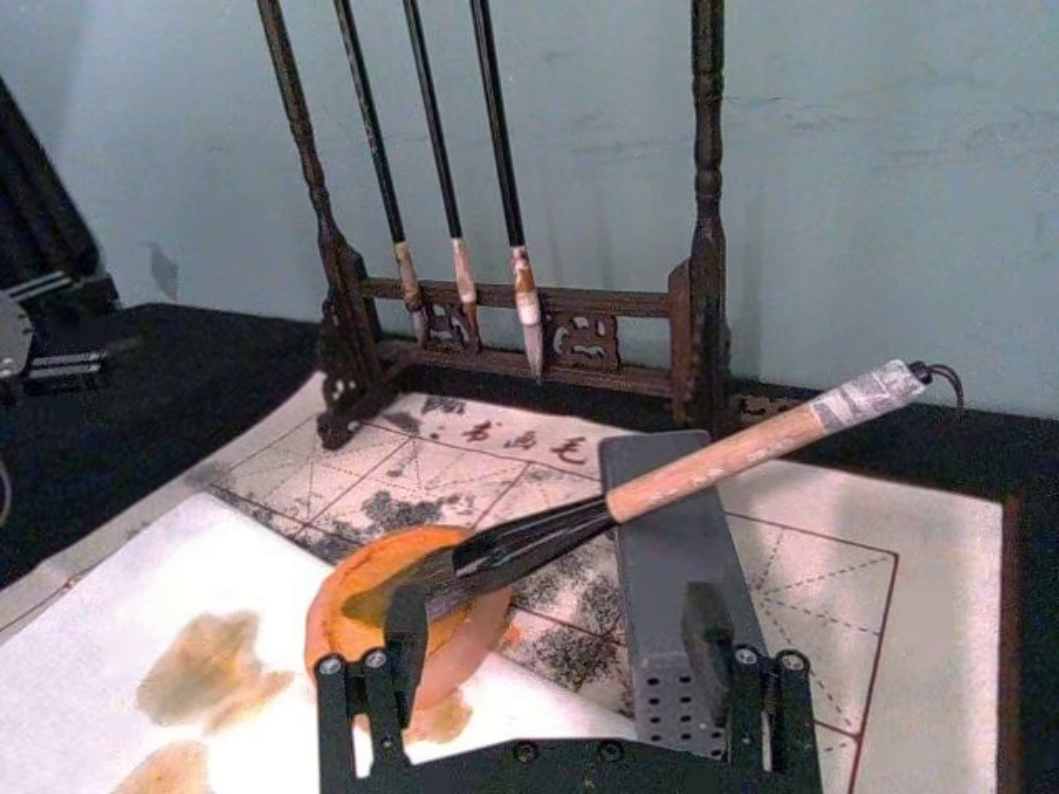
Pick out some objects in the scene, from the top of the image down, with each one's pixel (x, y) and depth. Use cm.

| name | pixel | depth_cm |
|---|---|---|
| wooden handle paintbrush | [465, 285] | 38.0 |
| wooden handle paintbrush | [528, 308] | 36.2 |
| dark wooden brush stand | [364, 366] | 47.0 |
| gray rectangular box | [659, 553] | 23.9 |
| wooden handle paintbrush | [495, 558] | 27.1 |
| calligraphy practice mat | [891, 593] | 28.1 |
| orange paint dish | [459, 642] | 27.5 |
| white paper sheet | [70, 718] | 29.2 |

